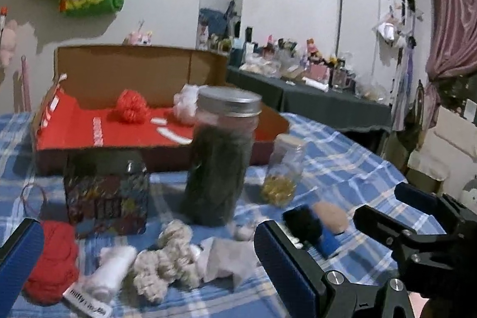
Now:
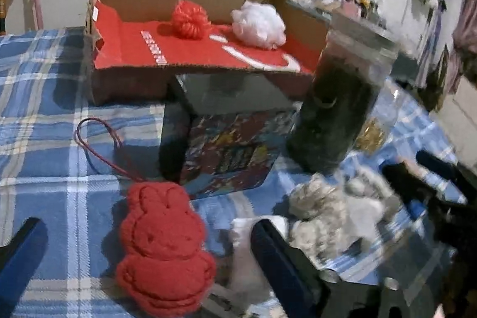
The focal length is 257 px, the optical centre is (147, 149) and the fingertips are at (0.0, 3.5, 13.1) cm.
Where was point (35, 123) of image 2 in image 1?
out of view
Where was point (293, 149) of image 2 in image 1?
[186, 206]
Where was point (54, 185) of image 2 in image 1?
out of view
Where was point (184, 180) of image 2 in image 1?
[74, 222]
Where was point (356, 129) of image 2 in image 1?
[232, 186]
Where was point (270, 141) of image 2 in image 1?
[133, 196]
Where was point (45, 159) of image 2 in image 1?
out of view
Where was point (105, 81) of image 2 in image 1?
[45, 159]
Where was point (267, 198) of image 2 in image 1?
[144, 241]
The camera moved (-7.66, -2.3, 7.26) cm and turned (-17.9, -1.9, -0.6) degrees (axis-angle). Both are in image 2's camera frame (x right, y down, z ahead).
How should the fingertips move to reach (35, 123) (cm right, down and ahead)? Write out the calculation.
In image 1: out of view, so can't triangulate
Estimated depth ≈ 20.3 cm
Right of the camera ≈ -9.6 cm
Down from the camera ≈ -2.2 cm
Offset = (right, down, depth) - fingertips = (-9.6, -2.2, 20.3) - (0.0, 3.5, 13.1) = (-9.6, -5.7, 7.2) cm
Would closing now pinch that exact spot? no
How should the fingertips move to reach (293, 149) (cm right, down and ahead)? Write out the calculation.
In image 1: (186, 206)
Lens distortion: too large to triangulate
Estimated depth ≈ 19.2 cm
Right of the camera ≈ 12.3 cm
Down from the camera ≈ 0.0 cm
Offset = (right, down, depth) - fingertips = (12.3, 0.0, 19.2) - (0.0, 3.5, 13.1) = (12.3, -3.5, 6.1) cm
Would closing now pinch that exact spot? no
